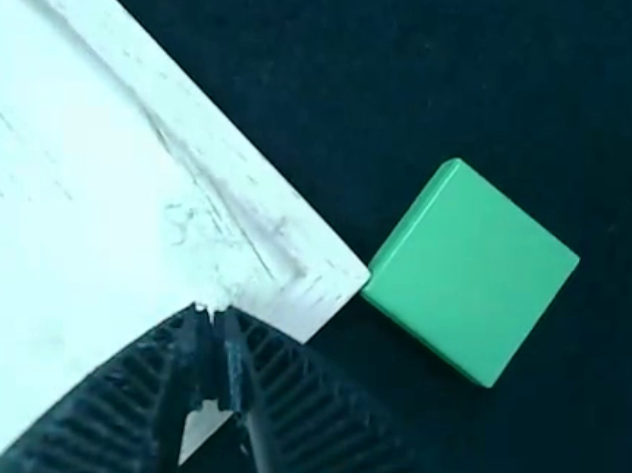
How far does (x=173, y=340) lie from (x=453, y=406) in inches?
2.70

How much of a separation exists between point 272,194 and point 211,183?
13 millimetres

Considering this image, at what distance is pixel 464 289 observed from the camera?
0.145m

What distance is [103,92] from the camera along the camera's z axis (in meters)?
0.134

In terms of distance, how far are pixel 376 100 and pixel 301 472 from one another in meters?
0.086

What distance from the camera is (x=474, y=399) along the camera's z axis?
0.504ft

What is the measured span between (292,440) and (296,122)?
0.236 feet

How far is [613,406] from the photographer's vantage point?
161 millimetres

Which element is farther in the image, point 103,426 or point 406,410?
point 406,410

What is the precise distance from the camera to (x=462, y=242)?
5.69 inches

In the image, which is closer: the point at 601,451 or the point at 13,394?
the point at 13,394

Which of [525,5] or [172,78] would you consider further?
[525,5]

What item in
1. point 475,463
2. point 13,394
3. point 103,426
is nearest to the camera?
point 103,426

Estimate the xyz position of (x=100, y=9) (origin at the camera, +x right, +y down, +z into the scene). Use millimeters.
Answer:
(-43, -46, 131)

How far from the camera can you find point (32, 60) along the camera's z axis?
13.1cm

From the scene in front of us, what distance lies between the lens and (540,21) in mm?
156

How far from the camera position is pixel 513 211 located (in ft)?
0.482

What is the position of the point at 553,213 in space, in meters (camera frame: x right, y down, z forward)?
(0.054, -0.005, 0.158)

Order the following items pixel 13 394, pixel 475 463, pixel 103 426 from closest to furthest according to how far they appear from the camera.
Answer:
pixel 103 426
pixel 13 394
pixel 475 463

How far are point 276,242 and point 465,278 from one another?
1.61 inches

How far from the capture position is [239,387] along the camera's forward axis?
113mm

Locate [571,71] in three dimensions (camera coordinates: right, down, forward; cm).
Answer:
(5.8, -3.8, 15.8)

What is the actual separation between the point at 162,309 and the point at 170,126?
38 mm
